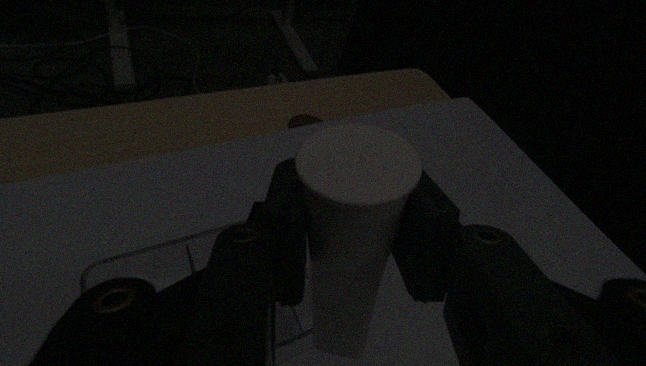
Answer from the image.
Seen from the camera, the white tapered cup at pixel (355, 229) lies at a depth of 0.084 m.
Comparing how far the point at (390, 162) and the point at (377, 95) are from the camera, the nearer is the point at (390, 162).
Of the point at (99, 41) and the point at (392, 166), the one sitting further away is the point at (99, 41).
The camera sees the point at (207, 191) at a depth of 0.293 m.
